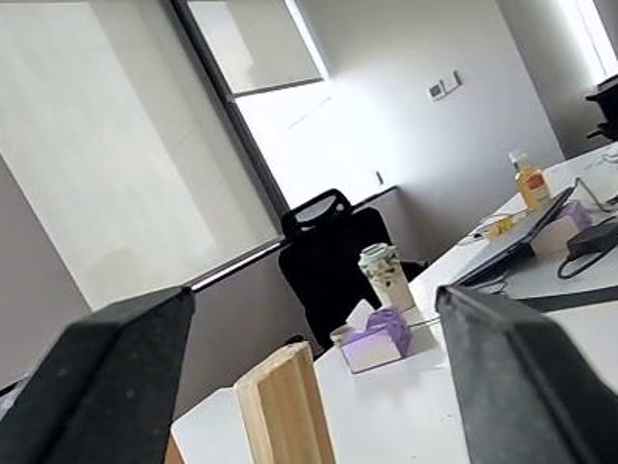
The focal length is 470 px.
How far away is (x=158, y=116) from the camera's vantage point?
2.060 meters

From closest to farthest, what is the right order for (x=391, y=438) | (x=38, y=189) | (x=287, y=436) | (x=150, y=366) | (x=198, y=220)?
(x=150, y=366), (x=287, y=436), (x=391, y=438), (x=38, y=189), (x=198, y=220)

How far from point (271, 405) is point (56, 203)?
174.0cm

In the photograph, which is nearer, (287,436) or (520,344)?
(520,344)

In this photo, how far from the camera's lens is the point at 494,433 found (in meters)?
0.074

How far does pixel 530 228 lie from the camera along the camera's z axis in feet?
2.875

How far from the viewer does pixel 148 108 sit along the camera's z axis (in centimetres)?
204.3

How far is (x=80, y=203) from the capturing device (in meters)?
1.743

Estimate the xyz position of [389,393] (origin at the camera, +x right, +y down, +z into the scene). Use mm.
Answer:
(115, 231, 653)

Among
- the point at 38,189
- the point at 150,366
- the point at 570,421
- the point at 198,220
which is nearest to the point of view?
the point at 570,421

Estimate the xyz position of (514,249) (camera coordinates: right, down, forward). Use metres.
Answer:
(0.374, 0.033, 0.846)

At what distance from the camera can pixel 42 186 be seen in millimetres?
1684

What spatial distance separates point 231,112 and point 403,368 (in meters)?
1.807

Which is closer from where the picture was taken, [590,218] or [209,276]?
[590,218]

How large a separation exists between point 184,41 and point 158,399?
2414 mm

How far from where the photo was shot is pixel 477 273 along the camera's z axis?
0.918 m

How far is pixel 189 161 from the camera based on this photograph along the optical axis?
2.085 metres

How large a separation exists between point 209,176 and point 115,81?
19.88 inches

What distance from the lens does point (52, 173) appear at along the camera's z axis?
1.717 metres

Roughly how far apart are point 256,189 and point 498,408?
221.7cm

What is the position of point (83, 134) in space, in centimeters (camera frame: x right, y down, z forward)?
(-83.5, -35.6, 183.2)

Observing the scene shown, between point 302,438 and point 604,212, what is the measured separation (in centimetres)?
99.4

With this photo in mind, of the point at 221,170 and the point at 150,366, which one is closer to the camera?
the point at 150,366
